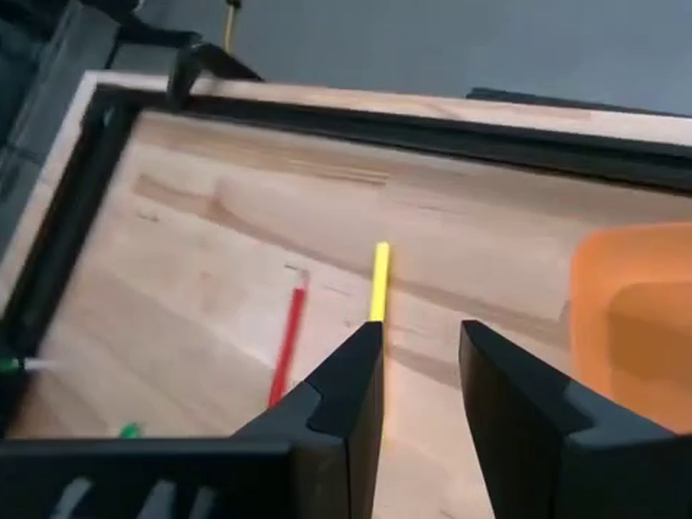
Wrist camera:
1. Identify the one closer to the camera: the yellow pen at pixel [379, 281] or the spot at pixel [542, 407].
The spot at pixel [542, 407] is in front.
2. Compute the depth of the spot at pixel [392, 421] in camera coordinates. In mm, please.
Roughly 293 millimetres.
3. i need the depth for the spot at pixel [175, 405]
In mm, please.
That's 409 millimetres.
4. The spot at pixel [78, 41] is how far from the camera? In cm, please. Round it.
I'd say 302 centimetres.
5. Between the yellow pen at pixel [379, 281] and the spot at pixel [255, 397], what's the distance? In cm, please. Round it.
Somewhere around 13 centimetres.
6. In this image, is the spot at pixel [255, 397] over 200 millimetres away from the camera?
yep
